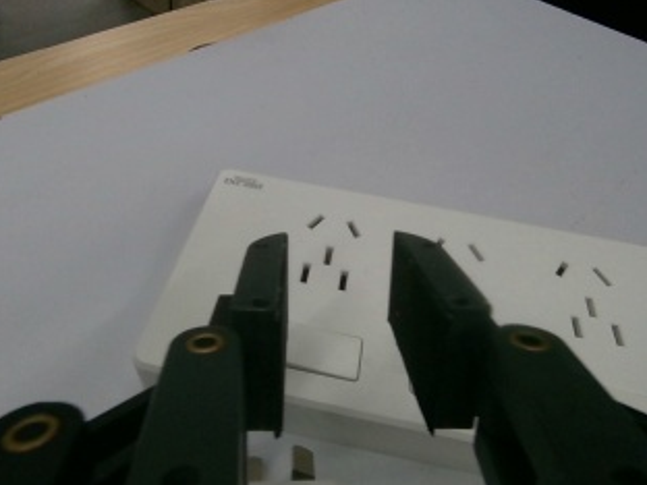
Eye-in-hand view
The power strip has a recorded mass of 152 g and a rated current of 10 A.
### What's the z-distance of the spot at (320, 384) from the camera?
12.4 cm.

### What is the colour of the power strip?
The power strip is white.

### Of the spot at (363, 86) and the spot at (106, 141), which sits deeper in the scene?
The spot at (363, 86).

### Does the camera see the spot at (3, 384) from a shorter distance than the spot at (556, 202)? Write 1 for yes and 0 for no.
1

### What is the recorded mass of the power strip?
The recorded mass of the power strip is 152 g.

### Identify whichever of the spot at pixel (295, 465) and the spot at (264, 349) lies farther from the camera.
The spot at pixel (295, 465).

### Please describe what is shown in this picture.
The picture shows a dark two-fingered gripper positioned over a white power strip with several sockets, which rests on a pale surface.

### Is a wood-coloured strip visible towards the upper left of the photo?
Yes, it is visible.

